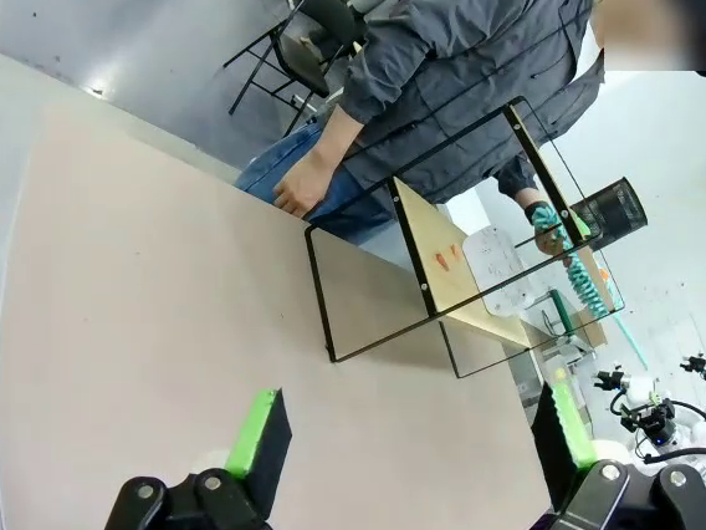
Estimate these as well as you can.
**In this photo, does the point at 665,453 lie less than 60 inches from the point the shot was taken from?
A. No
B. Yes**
B. Yes

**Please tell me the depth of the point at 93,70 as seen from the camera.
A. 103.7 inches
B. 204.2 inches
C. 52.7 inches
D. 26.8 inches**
C. 52.7 inches

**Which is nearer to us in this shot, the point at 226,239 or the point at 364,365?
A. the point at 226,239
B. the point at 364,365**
A. the point at 226,239

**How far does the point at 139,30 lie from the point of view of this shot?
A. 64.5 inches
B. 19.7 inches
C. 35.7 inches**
A. 64.5 inches

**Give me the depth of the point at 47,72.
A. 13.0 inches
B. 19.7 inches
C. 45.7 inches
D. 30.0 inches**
C. 45.7 inches

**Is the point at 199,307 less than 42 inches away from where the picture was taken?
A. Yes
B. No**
A. Yes

